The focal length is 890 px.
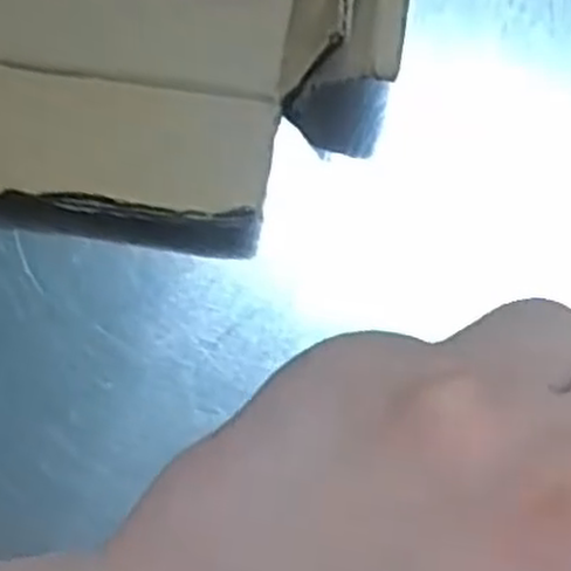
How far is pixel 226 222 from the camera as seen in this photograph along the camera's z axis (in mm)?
195

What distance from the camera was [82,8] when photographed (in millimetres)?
221

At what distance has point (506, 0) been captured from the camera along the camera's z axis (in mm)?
222

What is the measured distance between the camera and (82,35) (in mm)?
220

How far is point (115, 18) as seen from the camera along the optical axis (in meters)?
0.220

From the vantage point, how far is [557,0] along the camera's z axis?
222mm

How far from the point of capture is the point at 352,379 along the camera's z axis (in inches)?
5.34

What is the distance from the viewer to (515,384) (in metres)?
0.135

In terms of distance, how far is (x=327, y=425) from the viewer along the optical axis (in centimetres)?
13.4
